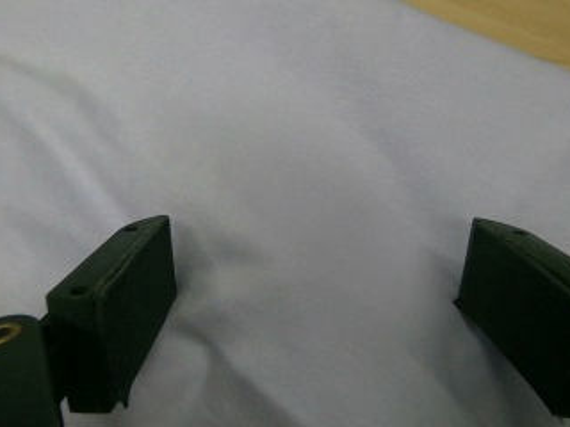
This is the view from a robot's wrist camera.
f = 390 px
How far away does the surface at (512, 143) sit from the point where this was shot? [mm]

129 mm

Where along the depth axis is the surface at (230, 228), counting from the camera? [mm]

118 mm

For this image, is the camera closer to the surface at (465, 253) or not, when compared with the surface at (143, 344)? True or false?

false

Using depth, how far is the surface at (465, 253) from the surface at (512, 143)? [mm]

44 mm

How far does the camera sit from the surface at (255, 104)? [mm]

136 mm

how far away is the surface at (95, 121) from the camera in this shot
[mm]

134 mm

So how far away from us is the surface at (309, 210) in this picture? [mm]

118 mm

